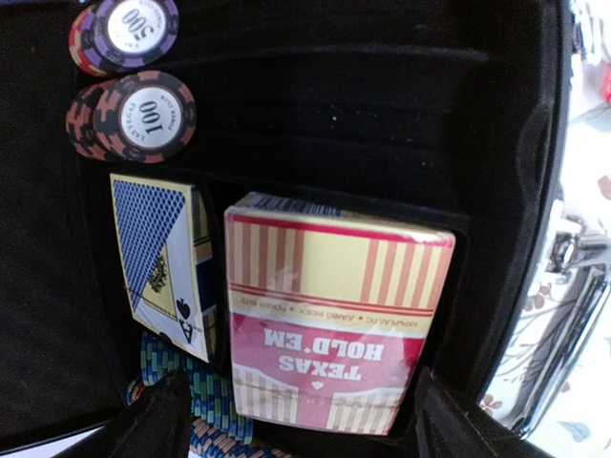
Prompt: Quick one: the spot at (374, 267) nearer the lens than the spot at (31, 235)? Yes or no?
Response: Yes

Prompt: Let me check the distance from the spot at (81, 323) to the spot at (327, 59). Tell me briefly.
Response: approx 213 mm

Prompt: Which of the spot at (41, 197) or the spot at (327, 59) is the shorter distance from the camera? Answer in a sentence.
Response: The spot at (327, 59) is closer.

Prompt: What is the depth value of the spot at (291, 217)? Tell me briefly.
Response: Approximately 91 mm.

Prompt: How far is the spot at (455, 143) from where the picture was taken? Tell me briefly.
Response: Approximately 88 mm.

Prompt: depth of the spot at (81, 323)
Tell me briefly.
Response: Somewhere near 177 mm.

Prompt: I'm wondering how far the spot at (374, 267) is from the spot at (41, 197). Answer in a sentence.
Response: It comes to 181 mm.

